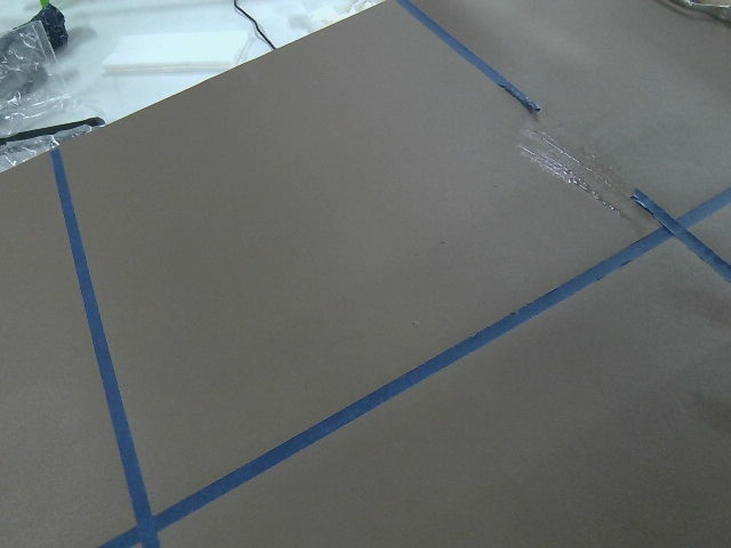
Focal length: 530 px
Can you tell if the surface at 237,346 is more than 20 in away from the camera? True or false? False.
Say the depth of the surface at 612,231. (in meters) 0.386 m.
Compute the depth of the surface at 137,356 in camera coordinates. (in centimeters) 39.0 cm.
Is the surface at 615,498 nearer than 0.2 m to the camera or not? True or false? False.
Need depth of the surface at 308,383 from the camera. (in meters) 0.358 m.
